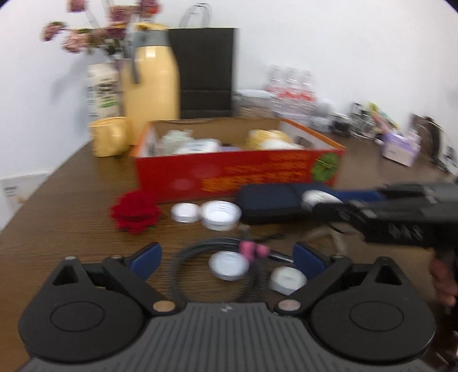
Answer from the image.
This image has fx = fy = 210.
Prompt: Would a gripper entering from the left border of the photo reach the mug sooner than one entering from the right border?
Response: yes

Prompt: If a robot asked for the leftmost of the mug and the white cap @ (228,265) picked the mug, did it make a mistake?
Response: no

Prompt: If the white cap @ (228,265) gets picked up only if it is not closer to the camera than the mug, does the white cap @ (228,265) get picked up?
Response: no

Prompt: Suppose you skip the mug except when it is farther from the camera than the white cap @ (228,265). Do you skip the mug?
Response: no

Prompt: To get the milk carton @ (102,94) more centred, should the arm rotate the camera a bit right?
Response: no

